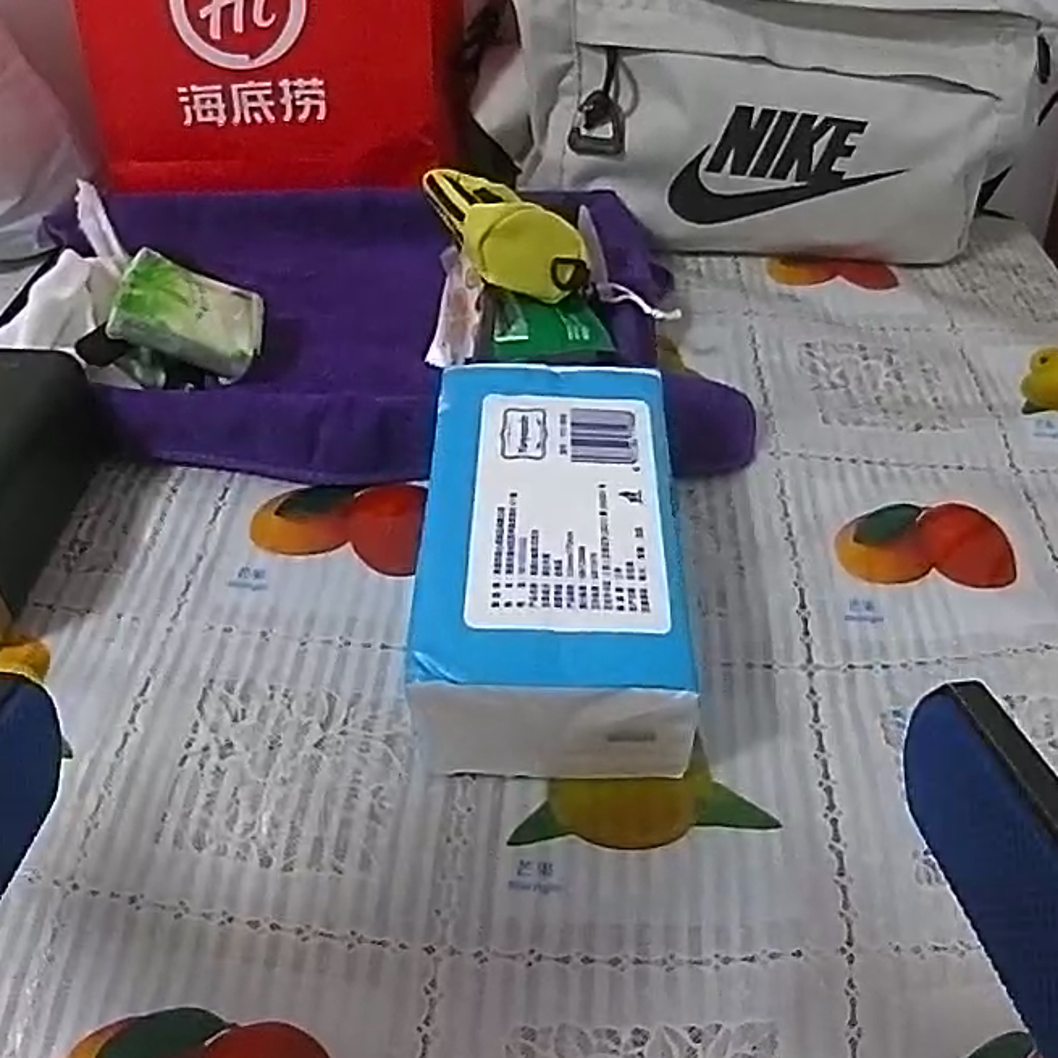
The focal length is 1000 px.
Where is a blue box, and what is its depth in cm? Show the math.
Pixel: (548, 600)
Edge pixels: (417, 570), (680, 570)
Span in pixels = 680 - 417 = 263 px
Real span ~ 8.5 cm
Distance from the camera = focal length * real span / span in pixels = 1000 * 8.5 / 263 = 32.3 cm
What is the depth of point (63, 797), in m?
0.306
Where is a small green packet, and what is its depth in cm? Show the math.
Pixel: (207, 323)
Edge pixels: (120, 288), (258, 348)
Span in pixels = sqrt((258 - 120)**2 + (348 - 288)**2) = 150 px
Real span ~ 7.5 cm
Distance from the camera = focal length * real span / span in pixels = 1000 * 7.5 / 150 = 50.0 cm
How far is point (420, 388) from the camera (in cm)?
48.4
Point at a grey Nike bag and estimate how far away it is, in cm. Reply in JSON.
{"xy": [755, 97], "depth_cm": 53.7}
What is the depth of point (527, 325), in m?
0.445
